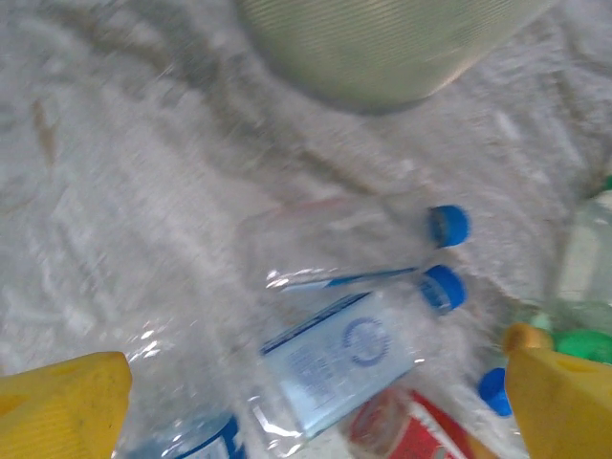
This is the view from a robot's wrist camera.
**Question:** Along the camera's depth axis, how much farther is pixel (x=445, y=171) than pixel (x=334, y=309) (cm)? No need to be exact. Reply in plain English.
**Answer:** The gap is 8 cm.

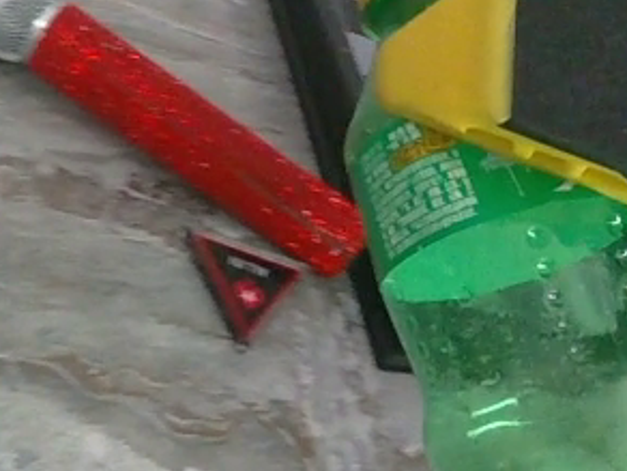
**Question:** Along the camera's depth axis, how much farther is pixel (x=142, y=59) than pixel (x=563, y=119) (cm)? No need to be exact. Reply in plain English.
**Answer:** The gap is 24 cm.

